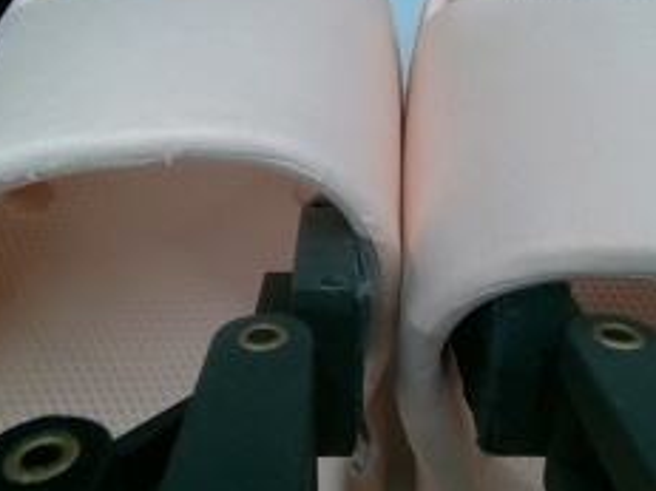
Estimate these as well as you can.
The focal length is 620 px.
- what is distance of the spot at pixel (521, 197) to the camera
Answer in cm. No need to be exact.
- approximately 8 cm
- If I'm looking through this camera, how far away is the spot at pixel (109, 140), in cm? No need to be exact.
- approximately 8 cm
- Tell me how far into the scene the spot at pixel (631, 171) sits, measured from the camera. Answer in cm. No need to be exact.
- approximately 8 cm
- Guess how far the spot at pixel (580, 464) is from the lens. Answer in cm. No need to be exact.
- approximately 7 cm
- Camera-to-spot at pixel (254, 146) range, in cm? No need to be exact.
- approximately 9 cm
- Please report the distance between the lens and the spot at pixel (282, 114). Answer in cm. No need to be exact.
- approximately 9 cm
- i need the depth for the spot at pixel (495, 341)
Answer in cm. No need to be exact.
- approximately 8 cm
